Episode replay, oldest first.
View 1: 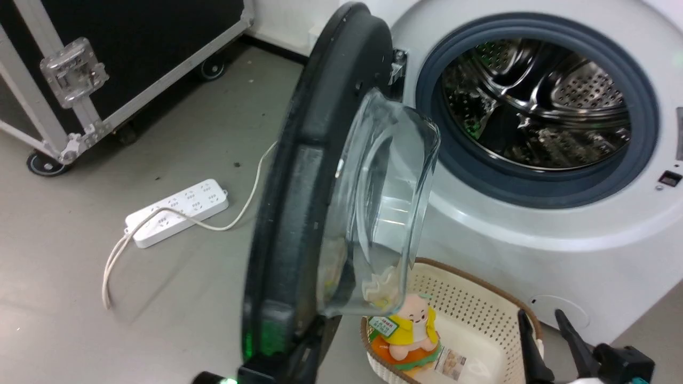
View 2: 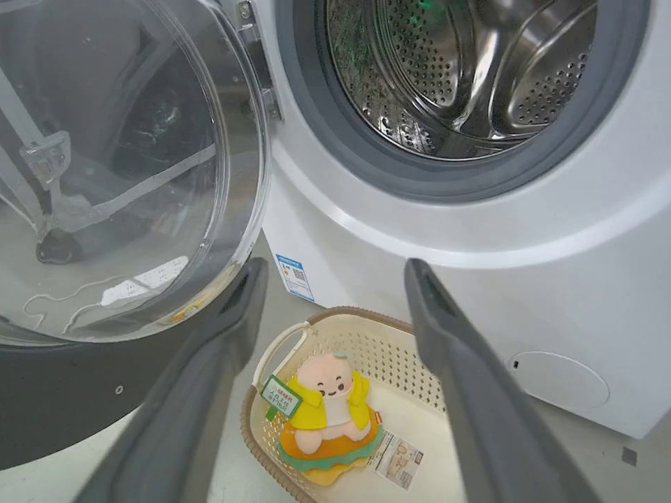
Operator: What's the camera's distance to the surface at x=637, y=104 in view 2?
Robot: 24.8 cm.
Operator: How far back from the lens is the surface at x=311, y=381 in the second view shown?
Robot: 43.8 cm.
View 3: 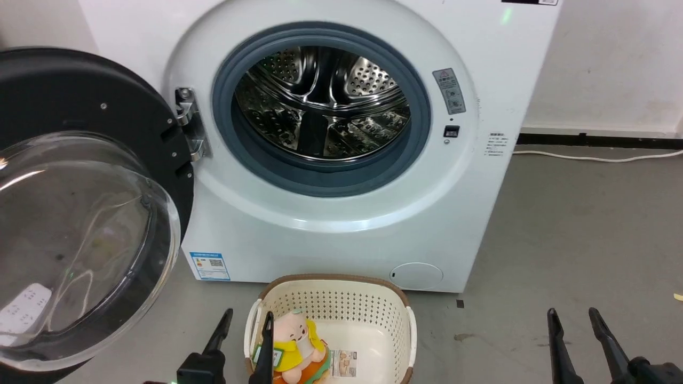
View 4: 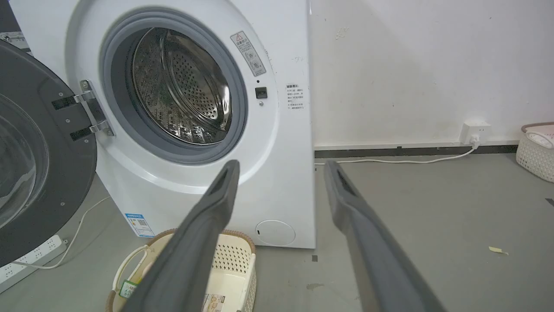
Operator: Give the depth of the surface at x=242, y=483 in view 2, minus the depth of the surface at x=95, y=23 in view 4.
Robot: 9.4 cm.
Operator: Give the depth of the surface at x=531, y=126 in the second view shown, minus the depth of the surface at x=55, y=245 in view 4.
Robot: -12.0 cm.
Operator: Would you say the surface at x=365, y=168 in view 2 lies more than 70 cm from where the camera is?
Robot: Nope.
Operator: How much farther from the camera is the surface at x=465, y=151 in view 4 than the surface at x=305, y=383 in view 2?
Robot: 47.1 cm.
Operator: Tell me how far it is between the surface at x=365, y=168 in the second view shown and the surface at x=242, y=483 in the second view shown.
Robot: 48.7 cm.
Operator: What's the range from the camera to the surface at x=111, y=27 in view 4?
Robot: 40.4 cm.
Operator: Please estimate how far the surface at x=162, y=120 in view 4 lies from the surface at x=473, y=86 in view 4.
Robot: 113.8 cm.
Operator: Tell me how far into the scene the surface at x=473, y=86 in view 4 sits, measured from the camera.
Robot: 79.9 cm.
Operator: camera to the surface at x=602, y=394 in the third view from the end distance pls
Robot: 41.3 cm.
